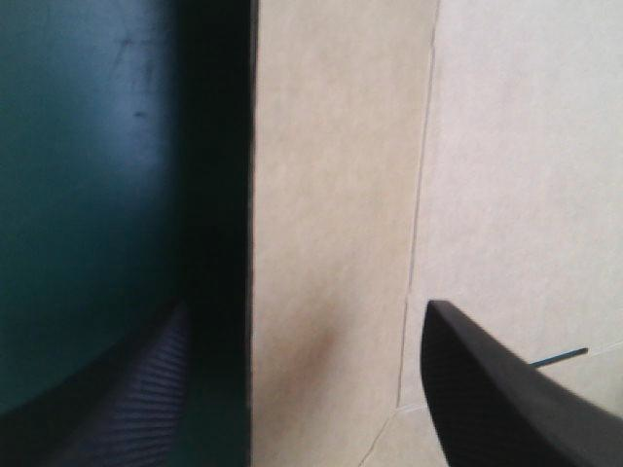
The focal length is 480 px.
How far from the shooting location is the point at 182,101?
141mm

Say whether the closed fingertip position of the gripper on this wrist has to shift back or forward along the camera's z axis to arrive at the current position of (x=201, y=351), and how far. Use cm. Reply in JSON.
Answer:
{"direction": "forward", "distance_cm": 3.8}

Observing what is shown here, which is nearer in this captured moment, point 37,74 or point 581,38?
point 37,74

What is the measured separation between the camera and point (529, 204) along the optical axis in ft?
0.692

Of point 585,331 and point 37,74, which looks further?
point 585,331

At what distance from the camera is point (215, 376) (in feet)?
0.531

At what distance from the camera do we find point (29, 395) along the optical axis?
13.9 cm

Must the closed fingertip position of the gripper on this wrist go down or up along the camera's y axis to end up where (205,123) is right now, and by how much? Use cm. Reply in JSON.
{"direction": "up", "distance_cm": 5.8}

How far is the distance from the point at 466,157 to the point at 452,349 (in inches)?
4.33

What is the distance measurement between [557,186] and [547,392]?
0.528 feet

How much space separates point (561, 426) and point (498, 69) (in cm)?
15.2

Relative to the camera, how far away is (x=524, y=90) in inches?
7.71

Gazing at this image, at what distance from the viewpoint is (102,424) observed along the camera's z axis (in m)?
0.070

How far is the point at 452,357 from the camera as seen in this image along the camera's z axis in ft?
0.324

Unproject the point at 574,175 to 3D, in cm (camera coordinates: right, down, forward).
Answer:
(12.0, -1.5, 21.9)

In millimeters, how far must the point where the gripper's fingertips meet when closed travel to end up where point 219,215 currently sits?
52

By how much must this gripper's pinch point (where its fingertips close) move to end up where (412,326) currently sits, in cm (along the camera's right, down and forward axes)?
(4.1, 1.6, 7.6)

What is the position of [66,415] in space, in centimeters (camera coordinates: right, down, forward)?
(-3.4, 3.0, 6.9)

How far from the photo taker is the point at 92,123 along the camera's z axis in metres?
0.134

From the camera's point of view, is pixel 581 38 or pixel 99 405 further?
pixel 581 38

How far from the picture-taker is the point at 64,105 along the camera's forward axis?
0.130 m

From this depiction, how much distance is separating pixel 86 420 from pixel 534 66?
0.197 m

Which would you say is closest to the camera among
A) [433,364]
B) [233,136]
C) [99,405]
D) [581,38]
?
[99,405]

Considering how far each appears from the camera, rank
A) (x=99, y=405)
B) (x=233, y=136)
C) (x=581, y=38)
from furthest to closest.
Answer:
(x=581, y=38) → (x=233, y=136) → (x=99, y=405)

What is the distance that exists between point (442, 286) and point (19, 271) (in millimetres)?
151

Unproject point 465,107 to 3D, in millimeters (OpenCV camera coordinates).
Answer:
(61, -39, 186)

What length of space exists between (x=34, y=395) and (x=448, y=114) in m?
0.165
